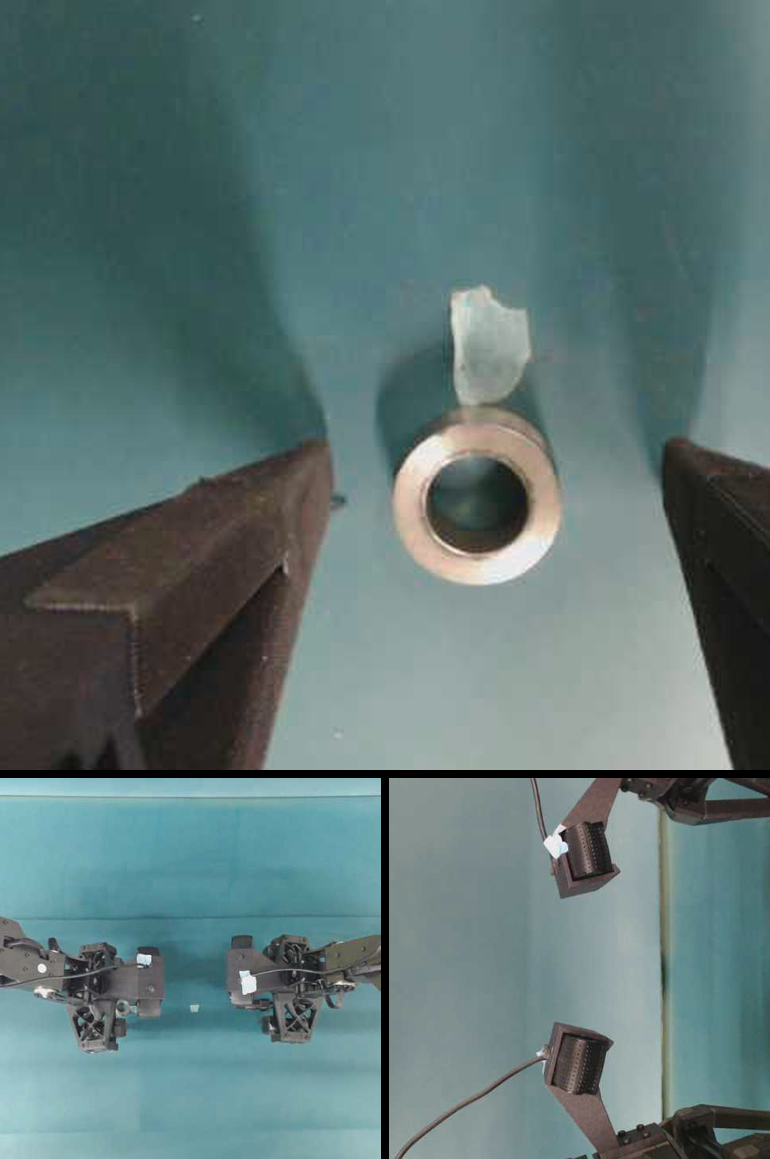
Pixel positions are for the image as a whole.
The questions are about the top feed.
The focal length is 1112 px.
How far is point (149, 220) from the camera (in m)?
0.162
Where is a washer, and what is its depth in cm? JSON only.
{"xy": [479, 494], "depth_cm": 17.2}
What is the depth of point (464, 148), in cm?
16.1
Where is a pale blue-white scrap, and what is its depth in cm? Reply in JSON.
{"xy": [486, 346], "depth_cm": 16.7}
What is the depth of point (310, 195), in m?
0.162
